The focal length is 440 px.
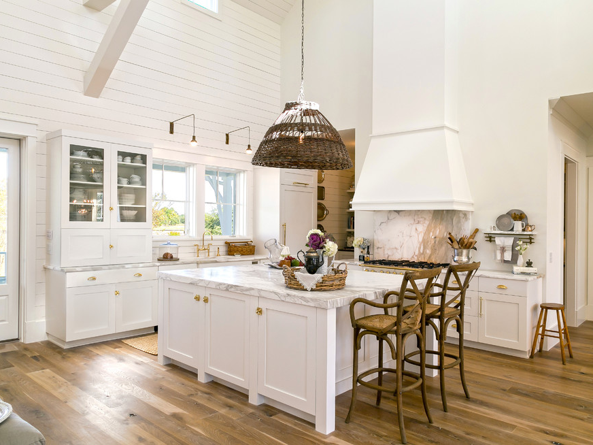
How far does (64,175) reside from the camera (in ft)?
15.7

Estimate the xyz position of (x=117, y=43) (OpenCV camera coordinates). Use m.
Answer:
(-1.97, -1.97, 4.87)

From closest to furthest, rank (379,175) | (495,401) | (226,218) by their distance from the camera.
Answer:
(495,401), (379,175), (226,218)

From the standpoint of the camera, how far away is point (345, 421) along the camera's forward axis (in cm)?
299

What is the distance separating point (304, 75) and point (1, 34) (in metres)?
4.16

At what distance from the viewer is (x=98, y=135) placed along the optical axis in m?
5.03

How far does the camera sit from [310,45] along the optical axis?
733 cm

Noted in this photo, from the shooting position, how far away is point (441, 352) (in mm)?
3191

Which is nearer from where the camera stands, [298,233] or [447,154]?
[447,154]

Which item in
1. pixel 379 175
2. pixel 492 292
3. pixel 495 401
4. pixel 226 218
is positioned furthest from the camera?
pixel 226 218

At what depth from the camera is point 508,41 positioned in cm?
518

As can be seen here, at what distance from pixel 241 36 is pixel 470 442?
644cm

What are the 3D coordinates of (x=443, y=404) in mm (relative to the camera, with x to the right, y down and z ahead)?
(1064, 1321, 3187)

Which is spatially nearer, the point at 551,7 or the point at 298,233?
the point at 551,7

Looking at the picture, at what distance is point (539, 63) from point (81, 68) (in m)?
5.34

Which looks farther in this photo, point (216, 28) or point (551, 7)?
point (216, 28)

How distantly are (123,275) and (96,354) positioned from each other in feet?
3.18

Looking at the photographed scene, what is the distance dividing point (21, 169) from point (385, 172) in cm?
429

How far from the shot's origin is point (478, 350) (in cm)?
489

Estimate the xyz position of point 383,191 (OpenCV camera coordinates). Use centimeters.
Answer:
(111, -39, 561)

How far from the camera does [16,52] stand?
4806mm

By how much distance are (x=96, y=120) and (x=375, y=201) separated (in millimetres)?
3613

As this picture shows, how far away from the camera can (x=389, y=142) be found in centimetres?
573
